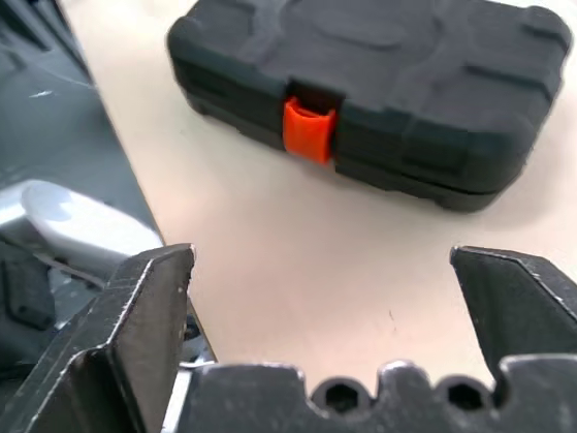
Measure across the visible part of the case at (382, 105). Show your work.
Actual span ≈ 22.7 cm
Endpoints: (192, 105), (550, 105)
Span in pixels = 550 - 192 = 358 px
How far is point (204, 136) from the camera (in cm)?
29.8
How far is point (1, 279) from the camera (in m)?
0.37
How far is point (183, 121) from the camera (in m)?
0.31
